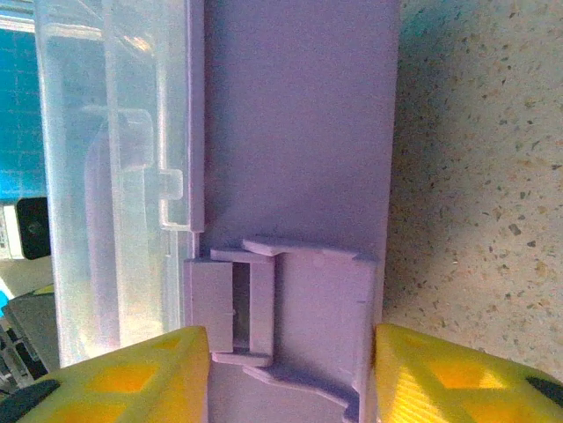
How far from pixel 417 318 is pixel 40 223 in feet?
0.80

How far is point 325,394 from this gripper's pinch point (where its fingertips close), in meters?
0.02

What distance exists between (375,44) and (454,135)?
74 mm

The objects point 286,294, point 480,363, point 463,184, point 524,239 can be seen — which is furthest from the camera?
point 463,184

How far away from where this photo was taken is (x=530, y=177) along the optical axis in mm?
117

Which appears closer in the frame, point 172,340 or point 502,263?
point 172,340

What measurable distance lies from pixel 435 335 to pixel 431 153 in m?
0.09

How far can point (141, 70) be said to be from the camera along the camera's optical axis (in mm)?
101

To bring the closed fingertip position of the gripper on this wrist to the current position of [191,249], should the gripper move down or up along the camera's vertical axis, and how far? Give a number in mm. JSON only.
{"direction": "up", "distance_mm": 25}

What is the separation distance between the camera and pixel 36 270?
0.23 metres

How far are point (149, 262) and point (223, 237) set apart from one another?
27mm

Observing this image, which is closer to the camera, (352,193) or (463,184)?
(352,193)

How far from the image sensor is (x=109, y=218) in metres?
0.11

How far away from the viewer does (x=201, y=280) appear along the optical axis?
0.314 feet

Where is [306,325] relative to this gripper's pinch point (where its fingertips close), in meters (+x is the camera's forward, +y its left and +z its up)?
(0.001, -0.005, 0.004)

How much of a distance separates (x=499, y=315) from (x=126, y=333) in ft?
0.44

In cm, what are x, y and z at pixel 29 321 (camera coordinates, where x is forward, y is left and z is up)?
(18.3, 13.6, -5.7)

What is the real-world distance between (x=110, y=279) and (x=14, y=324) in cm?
12.7

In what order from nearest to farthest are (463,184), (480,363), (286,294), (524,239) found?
1. (480,363)
2. (286,294)
3. (524,239)
4. (463,184)

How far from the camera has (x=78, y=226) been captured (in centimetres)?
11.3

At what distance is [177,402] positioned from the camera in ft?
0.23

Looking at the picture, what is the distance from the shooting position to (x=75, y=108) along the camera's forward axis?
10.9 cm

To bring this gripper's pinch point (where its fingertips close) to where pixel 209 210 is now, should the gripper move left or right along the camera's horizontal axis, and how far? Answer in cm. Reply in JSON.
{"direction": "left", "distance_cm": 2.2}

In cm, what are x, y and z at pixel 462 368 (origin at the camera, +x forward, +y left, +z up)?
(7.0, -3.7, -3.2)

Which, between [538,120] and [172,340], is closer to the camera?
[172,340]

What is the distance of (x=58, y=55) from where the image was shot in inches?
4.21

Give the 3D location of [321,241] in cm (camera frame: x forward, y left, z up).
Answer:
(9.8, -1.1, -0.8)
